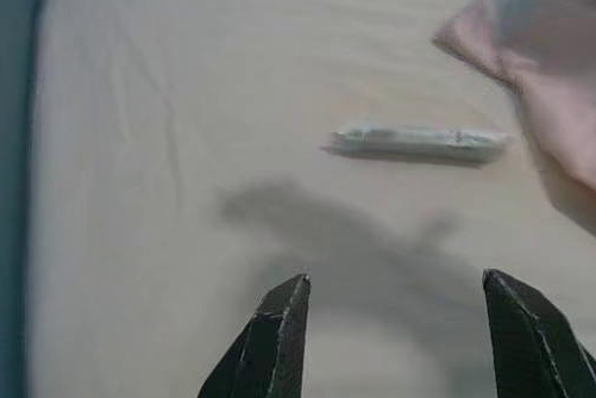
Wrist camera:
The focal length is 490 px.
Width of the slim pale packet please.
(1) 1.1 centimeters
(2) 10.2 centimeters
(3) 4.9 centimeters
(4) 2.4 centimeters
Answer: 4
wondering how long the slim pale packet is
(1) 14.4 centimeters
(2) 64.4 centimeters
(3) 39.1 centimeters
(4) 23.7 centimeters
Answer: 1
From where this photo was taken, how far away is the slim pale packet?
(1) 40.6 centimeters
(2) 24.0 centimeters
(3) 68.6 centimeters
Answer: 1
